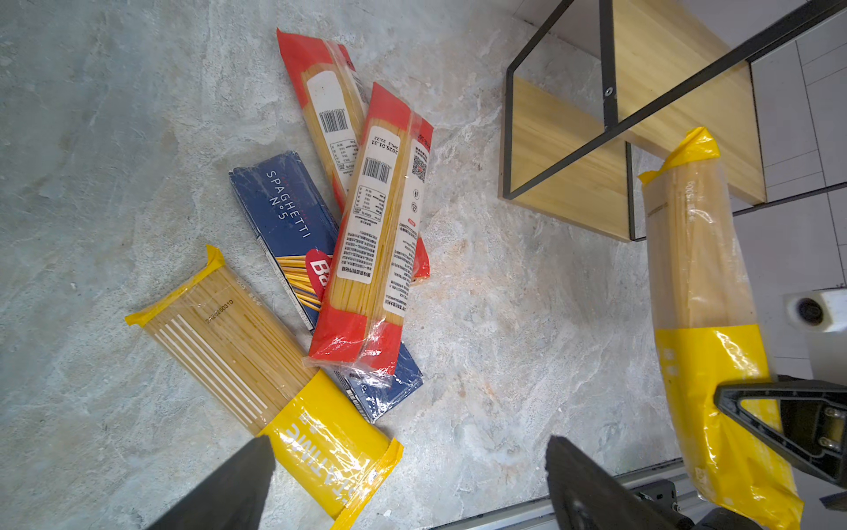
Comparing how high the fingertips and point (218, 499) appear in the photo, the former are higher.
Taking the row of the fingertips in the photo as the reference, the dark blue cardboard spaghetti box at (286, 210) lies above it.
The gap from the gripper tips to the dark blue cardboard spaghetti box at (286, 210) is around 25.4 cm.
